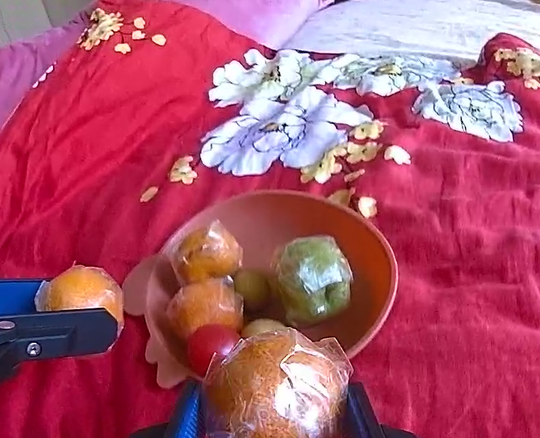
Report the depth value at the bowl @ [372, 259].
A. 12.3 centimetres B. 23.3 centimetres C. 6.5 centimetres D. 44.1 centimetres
B. 23.3 centimetres
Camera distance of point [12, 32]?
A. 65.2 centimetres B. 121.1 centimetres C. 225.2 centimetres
C. 225.2 centimetres
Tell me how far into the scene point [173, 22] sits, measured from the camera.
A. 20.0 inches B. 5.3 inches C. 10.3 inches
A. 20.0 inches
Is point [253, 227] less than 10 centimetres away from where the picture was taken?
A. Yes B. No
B. No
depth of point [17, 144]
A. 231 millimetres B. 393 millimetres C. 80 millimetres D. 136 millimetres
B. 393 millimetres
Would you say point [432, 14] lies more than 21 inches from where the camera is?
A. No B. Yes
B. Yes
